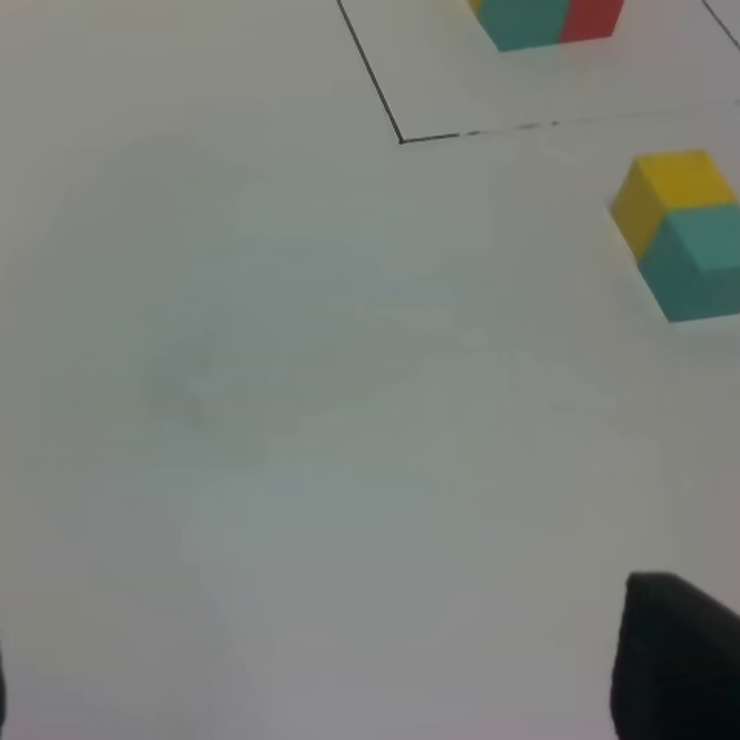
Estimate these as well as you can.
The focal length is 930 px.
Q1. If I wanted my jaws lined up with the yellow cube at pixel (x=671, y=181), how far would I slide sideways? (Unit: centimeters) Leave out the unit. Positive means right.
A1. +18.8

Q2. Determine the axial distance between the fingertips and the teal-green cube at pixel (x=705, y=262). (Unit: centimeters) Leave out the unit.
A2. 32.1

Q3. gripper pushed 17 centimetres where it points... still short of the yellow cube at pixel (x=671, y=181)? Write 1 for yes and 0 for no.
A3. 1

Q4. Determine whether the teal-green cube at pixel (x=705, y=262) is positioned to the right of the gripper in the frame. Write 1 for yes and 0 for no.
A4. 1

